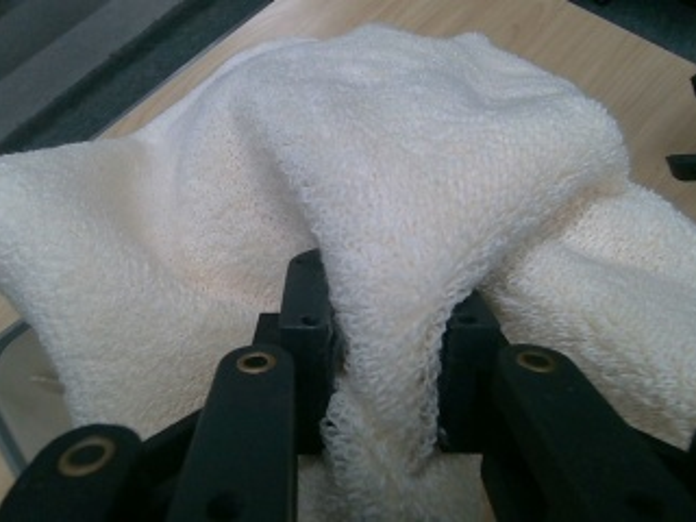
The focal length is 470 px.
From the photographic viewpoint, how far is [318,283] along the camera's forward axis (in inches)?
3.41

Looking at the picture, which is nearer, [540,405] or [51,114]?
[540,405]

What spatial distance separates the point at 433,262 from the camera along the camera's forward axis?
79 mm

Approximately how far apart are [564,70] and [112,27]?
1349mm

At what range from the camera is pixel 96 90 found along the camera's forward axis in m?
1.28

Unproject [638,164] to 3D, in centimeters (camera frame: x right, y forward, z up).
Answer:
(26.4, 44.4, 8.8)

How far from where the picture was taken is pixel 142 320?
0.09m

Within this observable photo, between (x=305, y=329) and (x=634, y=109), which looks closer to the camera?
(x=305, y=329)

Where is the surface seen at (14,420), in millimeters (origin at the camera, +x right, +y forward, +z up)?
(-228, 307, -109)

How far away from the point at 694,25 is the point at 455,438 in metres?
1.67

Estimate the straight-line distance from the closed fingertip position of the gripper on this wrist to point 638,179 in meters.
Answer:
0.42

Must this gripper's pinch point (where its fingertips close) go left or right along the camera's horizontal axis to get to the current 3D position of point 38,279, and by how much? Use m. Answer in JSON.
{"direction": "left", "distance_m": 0.063}

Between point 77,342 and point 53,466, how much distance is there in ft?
0.13

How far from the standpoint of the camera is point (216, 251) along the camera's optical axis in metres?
0.10

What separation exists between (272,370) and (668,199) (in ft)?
1.54

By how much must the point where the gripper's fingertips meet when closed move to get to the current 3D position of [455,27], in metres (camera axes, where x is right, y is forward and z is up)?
(0.114, 0.406, 0.262)

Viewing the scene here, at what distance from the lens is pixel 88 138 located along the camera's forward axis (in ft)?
3.99

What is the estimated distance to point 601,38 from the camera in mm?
502

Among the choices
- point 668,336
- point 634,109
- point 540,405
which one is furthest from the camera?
point 634,109

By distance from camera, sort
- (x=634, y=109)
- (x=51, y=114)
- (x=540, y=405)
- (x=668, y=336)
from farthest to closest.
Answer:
(x=51, y=114) → (x=634, y=109) → (x=668, y=336) → (x=540, y=405)

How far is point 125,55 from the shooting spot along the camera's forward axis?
1320 mm

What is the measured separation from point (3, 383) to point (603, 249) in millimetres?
376

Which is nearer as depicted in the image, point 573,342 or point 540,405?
point 540,405

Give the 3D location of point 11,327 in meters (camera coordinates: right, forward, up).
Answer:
(-0.239, 0.320, -0.047)

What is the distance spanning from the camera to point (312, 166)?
0.280 feet

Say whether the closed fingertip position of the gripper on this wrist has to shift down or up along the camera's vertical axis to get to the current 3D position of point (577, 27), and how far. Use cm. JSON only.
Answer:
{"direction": "up", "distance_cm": 25.4}

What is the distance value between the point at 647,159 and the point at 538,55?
0.15 metres
